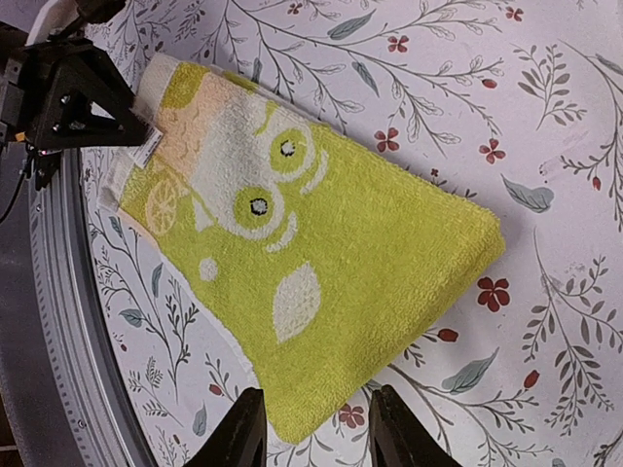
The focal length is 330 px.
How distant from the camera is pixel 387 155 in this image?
16.5cm

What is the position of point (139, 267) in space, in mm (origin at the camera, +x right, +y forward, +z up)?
(-135, 233, -28)

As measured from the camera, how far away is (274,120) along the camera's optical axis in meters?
0.178

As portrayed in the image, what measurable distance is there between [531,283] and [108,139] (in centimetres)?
26.4

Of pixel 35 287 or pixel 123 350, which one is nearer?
pixel 123 350

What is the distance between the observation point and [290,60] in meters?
0.196

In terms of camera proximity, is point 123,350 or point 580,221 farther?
point 123,350

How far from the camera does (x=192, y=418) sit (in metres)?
0.200

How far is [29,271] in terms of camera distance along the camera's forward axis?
1.119 ft

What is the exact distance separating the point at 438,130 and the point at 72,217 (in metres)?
0.359

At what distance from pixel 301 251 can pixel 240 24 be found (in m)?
0.187

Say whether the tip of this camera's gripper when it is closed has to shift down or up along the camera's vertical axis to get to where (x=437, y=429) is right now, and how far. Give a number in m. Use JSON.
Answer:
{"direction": "down", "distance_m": 0.047}

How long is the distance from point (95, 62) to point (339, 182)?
19.8 centimetres

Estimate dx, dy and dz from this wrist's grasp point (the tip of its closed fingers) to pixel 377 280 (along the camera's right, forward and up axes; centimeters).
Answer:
(2.5, 4.0, 3.2)

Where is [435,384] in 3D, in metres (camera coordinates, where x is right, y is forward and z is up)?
(0.060, 0.142, -0.075)

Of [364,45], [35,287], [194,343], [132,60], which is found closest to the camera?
[364,45]

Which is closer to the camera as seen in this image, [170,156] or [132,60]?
[170,156]

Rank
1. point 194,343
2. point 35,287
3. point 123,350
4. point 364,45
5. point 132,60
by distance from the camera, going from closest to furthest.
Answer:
point 364,45, point 194,343, point 123,350, point 132,60, point 35,287

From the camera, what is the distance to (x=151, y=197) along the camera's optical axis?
0.213 m

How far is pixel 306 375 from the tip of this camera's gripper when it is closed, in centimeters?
3.7

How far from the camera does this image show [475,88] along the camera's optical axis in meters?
0.148

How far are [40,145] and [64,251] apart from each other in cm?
17.8

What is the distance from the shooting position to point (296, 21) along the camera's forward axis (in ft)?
0.653

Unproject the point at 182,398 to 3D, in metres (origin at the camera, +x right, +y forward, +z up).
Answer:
(-0.094, 0.205, -0.120)

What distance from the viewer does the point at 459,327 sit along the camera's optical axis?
0.142 metres

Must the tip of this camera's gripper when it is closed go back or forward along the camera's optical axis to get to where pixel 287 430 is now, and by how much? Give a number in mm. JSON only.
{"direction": "forward", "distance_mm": 25}

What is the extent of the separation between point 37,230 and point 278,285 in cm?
39.0
